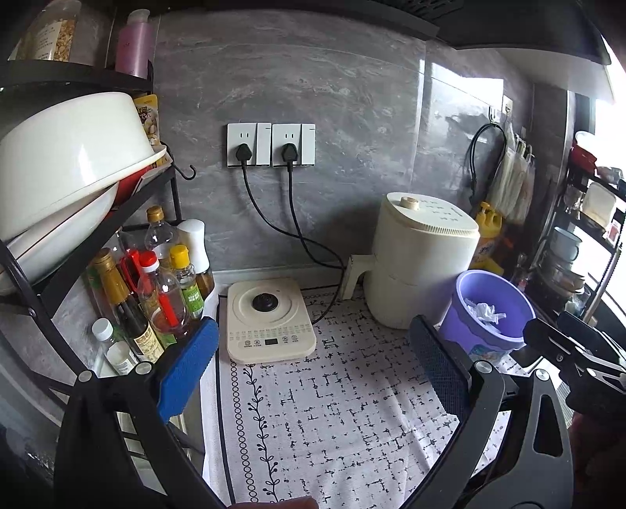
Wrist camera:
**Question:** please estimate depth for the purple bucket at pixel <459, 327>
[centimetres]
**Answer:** 33.8 cm.

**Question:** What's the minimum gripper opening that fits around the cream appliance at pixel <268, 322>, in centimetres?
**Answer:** Just about 17.0 cm.

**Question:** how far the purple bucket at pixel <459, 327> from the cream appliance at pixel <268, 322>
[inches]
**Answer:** 14.3 in or so.

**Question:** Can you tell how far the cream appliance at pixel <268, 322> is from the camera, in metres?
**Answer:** Depth: 0.467 m.

